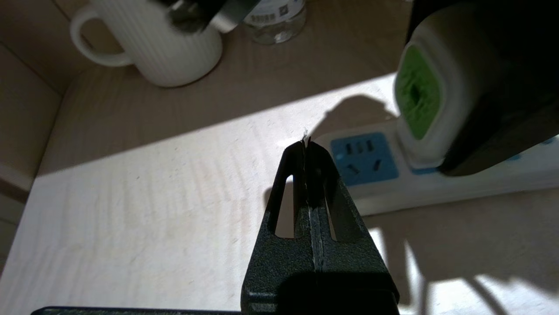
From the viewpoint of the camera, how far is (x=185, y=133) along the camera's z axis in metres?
0.267

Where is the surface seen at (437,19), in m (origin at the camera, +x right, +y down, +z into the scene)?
(0.063, -0.057, 0.112)

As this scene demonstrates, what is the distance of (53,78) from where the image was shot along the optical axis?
33.1 cm

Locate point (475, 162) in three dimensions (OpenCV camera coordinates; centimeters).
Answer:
(8.7, 0.0, 12.5)

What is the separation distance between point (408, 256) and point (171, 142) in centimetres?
21.6

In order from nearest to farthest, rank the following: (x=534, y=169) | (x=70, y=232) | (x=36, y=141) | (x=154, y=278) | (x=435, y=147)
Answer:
(x=435, y=147)
(x=534, y=169)
(x=154, y=278)
(x=70, y=232)
(x=36, y=141)

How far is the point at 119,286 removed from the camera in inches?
7.87

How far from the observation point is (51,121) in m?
0.312

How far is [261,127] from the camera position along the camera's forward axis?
254 millimetres

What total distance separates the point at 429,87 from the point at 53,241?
0.287 m

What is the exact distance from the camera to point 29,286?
212 millimetres

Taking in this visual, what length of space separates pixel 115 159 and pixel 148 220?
81mm

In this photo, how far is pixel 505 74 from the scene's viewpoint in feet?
0.304

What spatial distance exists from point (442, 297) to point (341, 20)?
28.8 centimetres

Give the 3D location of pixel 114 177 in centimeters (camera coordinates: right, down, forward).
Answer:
(-14.9, 1.4, 25.4)

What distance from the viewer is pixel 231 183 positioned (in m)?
0.228

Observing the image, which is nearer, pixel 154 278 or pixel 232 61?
pixel 154 278

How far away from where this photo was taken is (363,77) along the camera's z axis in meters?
0.268

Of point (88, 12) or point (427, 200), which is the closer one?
point (427, 200)

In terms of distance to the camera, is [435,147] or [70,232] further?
[70,232]

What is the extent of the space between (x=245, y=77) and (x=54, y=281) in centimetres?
23.8

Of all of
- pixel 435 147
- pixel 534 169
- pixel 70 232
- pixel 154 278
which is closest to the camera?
pixel 435 147

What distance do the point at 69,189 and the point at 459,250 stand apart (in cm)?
31.4
